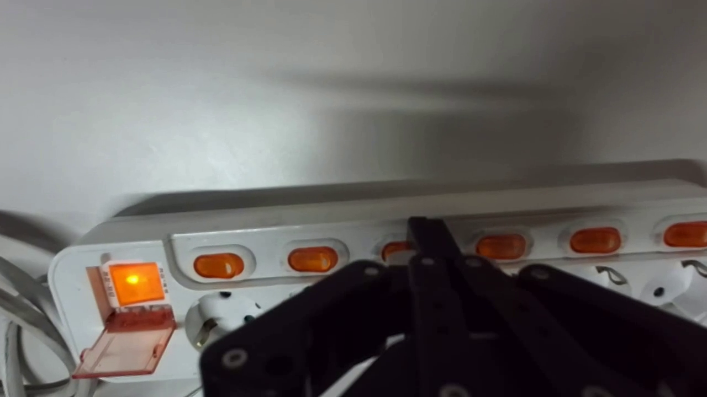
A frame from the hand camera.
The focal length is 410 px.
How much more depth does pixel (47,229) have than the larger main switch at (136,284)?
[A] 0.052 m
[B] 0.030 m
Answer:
B
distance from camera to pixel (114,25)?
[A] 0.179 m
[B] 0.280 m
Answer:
A
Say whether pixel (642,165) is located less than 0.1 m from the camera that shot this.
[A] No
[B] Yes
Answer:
A
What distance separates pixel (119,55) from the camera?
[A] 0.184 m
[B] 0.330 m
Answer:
A
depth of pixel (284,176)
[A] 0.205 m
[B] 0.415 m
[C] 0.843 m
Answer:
A
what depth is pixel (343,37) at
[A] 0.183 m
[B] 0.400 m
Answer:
A
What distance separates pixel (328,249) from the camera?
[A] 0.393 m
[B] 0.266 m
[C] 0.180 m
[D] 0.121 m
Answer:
C
